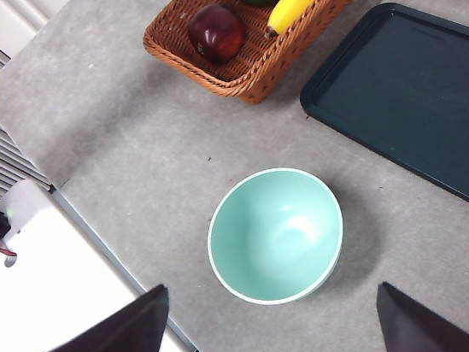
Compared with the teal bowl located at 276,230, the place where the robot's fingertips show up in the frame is lower.
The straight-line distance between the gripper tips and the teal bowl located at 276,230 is 0.26 m.
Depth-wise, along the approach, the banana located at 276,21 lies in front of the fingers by 0.37 m.
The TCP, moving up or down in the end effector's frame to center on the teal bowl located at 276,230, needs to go 0.09 m down.
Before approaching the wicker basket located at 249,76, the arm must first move 0.02 m to the left and 0.05 m up.
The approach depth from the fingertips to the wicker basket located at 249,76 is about 0.31 m.
